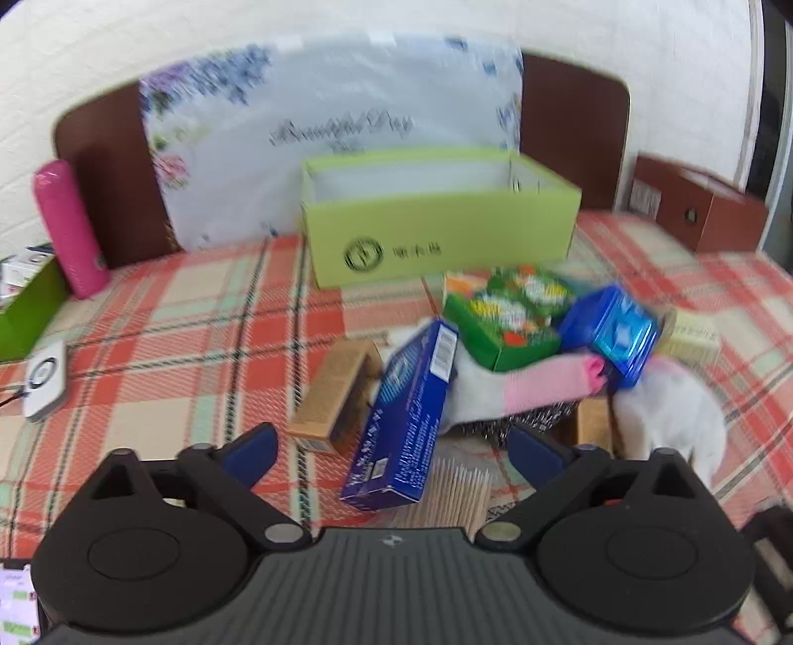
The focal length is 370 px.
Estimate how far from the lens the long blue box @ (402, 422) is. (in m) ~0.178 metres
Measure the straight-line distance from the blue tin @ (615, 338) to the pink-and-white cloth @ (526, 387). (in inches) ~3.1 inches
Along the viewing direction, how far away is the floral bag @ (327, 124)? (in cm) ~38.8 centimetres
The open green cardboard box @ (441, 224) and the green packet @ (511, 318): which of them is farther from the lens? The open green cardboard box
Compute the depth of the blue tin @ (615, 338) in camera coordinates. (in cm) ~21.0 centimetres
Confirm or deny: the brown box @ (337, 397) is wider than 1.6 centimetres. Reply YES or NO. YES
